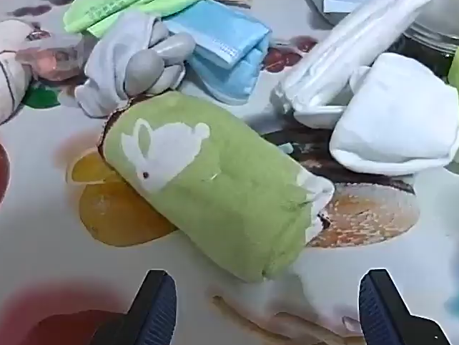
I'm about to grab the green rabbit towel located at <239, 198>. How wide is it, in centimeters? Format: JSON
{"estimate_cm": 5.7}
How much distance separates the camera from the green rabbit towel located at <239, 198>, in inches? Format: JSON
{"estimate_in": 7.2}
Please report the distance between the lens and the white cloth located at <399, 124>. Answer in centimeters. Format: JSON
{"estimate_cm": 20.2}
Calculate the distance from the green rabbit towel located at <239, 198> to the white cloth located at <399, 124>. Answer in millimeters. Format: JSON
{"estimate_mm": 83}
